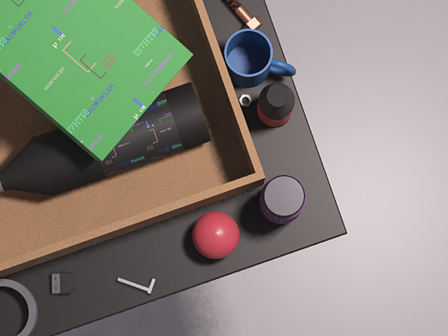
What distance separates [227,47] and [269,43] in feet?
0.19

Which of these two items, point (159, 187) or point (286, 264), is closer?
point (159, 187)

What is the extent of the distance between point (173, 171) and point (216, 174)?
62 millimetres

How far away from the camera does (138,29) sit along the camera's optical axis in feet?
7.54

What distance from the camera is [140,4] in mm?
2461

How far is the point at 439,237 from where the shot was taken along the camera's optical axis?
3.36 meters

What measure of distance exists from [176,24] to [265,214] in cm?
30.8

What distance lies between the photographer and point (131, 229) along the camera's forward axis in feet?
7.85

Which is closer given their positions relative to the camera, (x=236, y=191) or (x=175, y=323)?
(x=236, y=191)

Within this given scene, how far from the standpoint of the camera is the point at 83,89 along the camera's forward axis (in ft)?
7.50

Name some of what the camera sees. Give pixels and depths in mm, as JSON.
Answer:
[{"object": "plug", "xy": [63, 283], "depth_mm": 2416}, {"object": "bottle", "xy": [139, 146], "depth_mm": 2359}]

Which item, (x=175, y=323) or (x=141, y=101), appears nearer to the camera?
(x=141, y=101)

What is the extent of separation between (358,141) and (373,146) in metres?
0.03

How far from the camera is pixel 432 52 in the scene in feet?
11.15

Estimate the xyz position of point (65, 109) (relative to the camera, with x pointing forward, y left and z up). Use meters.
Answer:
(2.282, 0.211, 0.078)

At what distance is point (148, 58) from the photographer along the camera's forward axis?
7.559 ft

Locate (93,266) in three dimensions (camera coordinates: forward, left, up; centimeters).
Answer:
(242.9, 18.5, -13.9)

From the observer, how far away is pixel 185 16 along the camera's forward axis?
2.46 meters
